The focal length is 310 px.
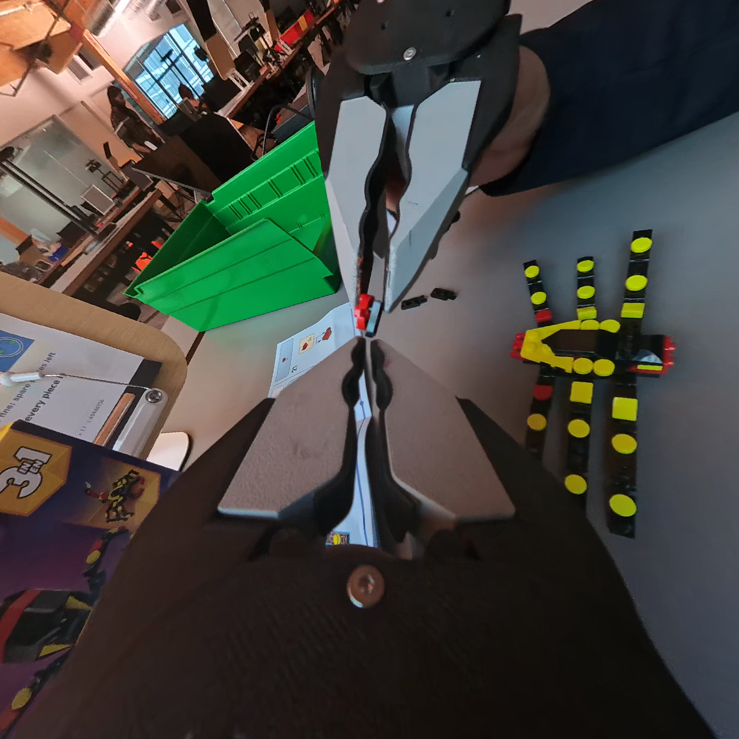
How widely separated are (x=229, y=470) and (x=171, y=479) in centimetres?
16.7

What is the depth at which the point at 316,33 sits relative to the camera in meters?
3.553

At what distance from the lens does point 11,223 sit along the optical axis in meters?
4.598

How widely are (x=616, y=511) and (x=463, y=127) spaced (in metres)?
0.166

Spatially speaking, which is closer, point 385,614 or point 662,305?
point 385,614

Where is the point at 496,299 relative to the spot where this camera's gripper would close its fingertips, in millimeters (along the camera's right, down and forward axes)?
(90, -35, 68)

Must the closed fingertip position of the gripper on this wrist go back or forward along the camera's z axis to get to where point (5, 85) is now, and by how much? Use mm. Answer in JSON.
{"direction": "forward", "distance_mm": 4370}

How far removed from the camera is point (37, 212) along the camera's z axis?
4.734 metres

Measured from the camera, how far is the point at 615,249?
0.194 m

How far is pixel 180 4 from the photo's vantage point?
475.4 centimetres

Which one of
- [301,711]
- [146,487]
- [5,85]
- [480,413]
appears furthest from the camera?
[5,85]

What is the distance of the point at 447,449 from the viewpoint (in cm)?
7.9

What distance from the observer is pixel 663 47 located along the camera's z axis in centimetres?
17.9

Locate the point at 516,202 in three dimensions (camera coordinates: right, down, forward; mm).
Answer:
(126, -143, 265)

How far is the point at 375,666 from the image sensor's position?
42mm

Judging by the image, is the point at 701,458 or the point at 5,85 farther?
the point at 5,85

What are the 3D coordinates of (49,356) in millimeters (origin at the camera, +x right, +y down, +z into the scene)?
(-251, -10, 243)

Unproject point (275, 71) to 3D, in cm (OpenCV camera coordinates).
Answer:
(-92.7, -292.5, 304.2)

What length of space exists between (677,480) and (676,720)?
0.391 ft

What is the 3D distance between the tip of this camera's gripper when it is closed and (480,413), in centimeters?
7.6

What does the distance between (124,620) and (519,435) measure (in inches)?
6.49

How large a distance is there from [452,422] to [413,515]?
28 mm

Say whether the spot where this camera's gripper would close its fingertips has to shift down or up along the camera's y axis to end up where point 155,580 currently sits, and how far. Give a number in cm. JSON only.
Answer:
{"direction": "down", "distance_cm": 5.2}

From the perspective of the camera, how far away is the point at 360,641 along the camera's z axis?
44 mm

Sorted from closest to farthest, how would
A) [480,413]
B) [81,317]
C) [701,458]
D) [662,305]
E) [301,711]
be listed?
[301,711] < [480,413] < [701,458] < [662,305] < [81,317]

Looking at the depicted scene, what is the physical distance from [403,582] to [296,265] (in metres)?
0.297
